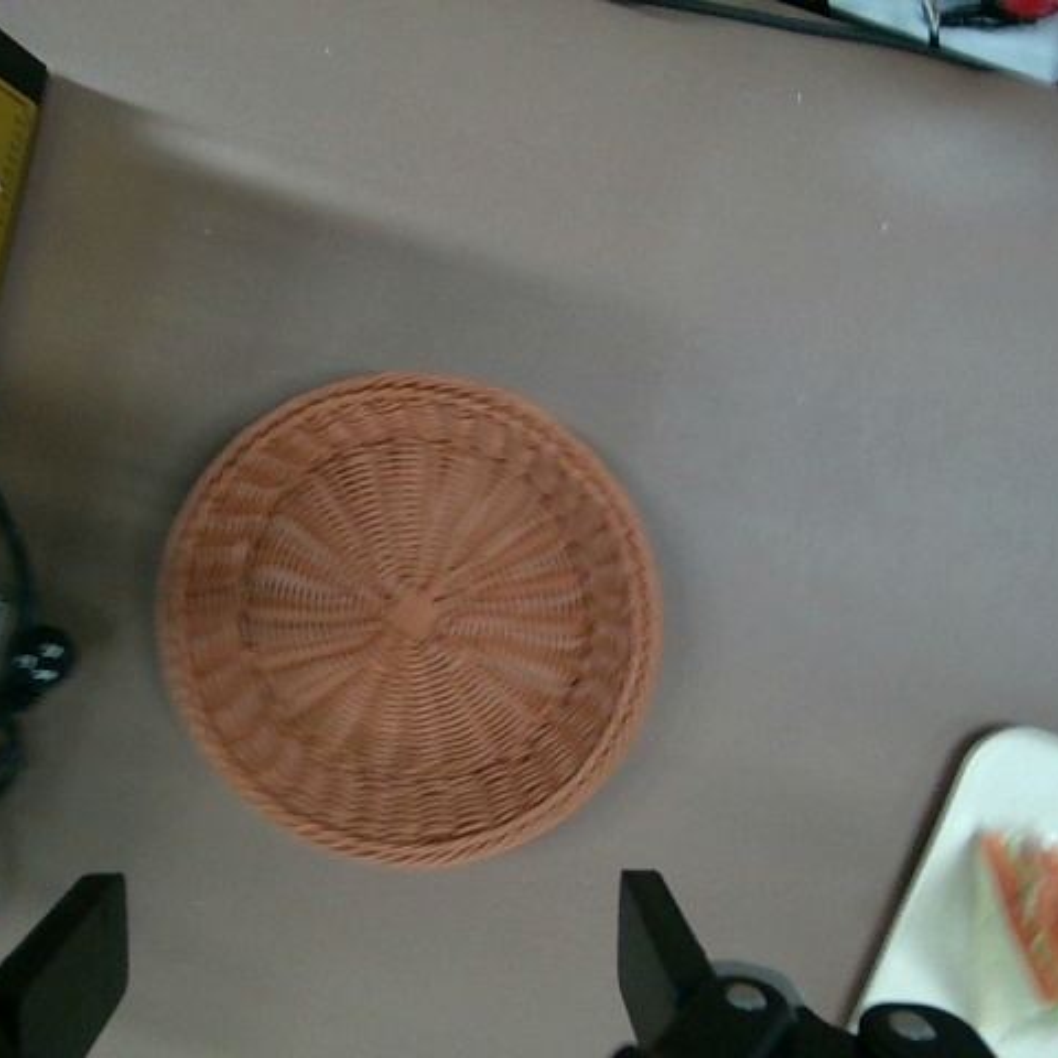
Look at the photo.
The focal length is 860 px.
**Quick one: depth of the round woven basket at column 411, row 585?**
roughly 53.5 centimetres

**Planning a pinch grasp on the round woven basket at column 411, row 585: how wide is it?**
roughly 29.4 centimetres

